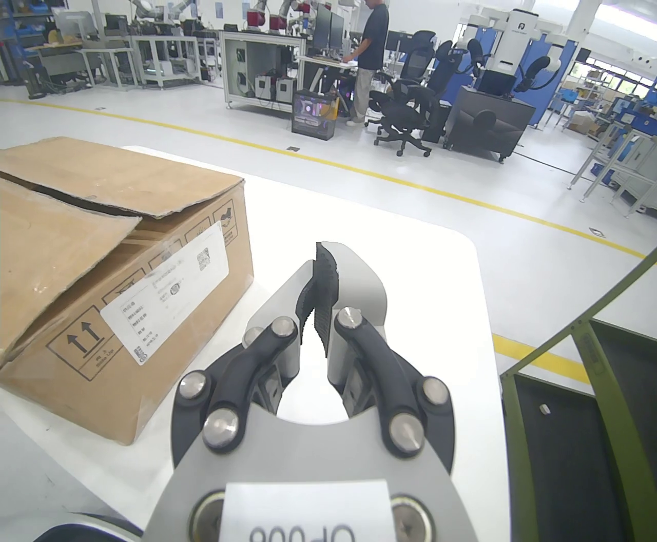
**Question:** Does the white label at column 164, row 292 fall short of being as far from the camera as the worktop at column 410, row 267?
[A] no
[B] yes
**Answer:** B

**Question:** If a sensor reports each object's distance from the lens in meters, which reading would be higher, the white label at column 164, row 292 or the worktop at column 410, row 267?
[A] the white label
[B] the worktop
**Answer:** B

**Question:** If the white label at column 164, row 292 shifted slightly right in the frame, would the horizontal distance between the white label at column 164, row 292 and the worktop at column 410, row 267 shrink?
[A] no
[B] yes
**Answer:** B

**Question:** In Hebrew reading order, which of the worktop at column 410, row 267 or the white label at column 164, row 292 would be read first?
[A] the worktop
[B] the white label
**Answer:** A

